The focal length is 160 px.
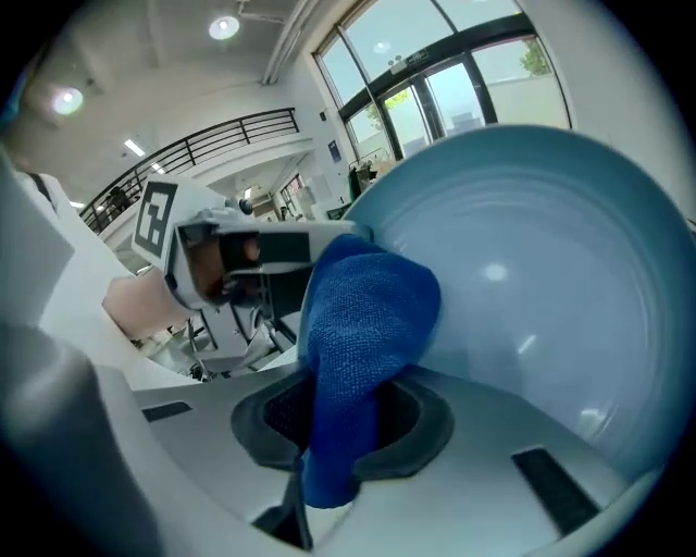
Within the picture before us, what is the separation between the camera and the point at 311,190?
4.01 meters

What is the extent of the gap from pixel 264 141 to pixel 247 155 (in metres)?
0.49

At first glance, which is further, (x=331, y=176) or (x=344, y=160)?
(x=331, y=176)

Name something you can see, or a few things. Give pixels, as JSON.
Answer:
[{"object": "blue cloth", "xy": [364, 316]}]

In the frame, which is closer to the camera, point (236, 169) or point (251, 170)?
point (236, 169)

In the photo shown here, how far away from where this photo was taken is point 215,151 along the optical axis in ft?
8.36

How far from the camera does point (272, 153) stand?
310.5 centimetres

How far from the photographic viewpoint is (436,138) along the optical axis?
1747mm

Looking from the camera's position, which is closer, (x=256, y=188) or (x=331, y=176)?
(x=331, y=176)

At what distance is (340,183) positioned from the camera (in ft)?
11.39

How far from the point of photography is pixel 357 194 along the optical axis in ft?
9.68

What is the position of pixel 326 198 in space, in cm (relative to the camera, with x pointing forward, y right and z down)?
(399.1, -46.3, -198.3)

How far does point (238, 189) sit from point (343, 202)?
10.708ft

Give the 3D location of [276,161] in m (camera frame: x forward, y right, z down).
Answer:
(3.585, -1.760, -2.955)

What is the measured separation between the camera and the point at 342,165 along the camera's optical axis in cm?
312.9

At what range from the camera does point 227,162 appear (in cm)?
270.2

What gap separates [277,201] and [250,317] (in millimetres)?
7048

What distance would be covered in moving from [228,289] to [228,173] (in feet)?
13.82
